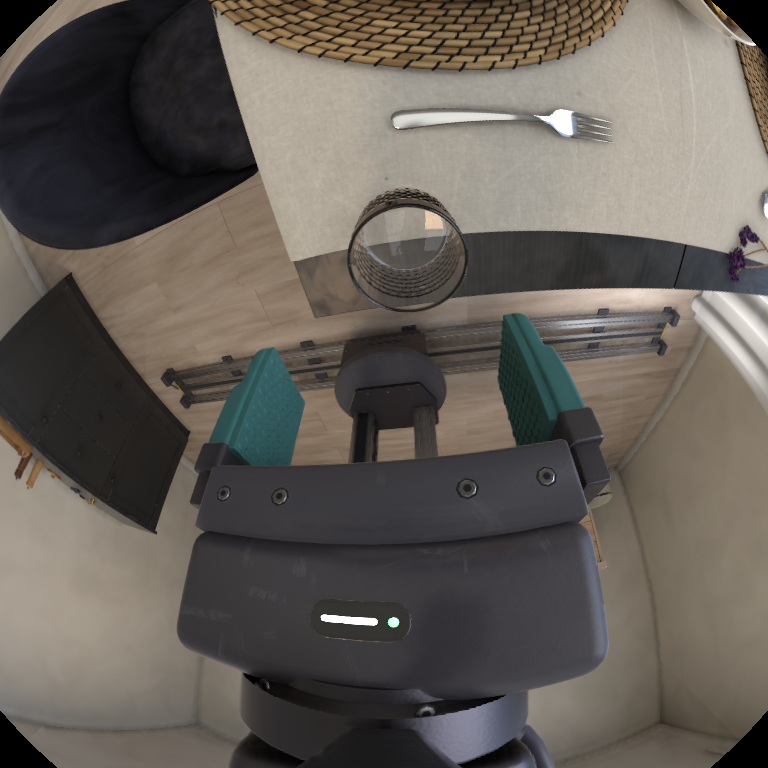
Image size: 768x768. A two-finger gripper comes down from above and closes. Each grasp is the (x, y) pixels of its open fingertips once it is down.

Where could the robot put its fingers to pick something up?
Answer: [[740, 221], [752, 246]]

